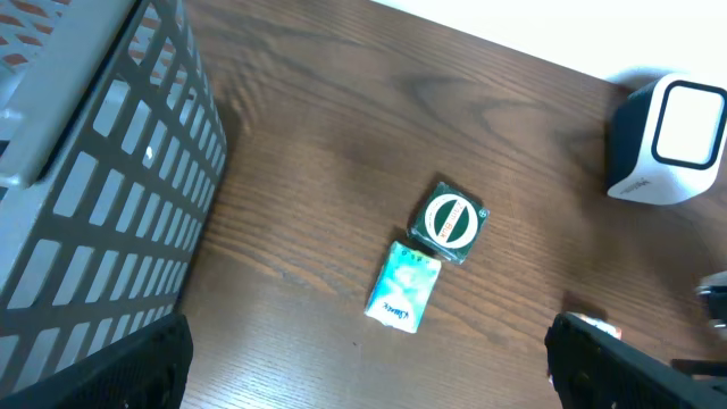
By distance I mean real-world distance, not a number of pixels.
Determine the distance from pixel (203, 135) to pixel (458, 215). 9.7 inches.
Estimate the distance that separates pixel (673, 323) and pixel (236, 234). 19.1 inches.
What is the distance between the camera and pixel (203, 135)? 11.5 inches.
Tell me how far into the scene pixel (688, 53) sits, measured from the camera. 15.7 inches.
How far apart, point to point, are pixel (206, 170) and pixel (617, 276)? 17.5 inches.
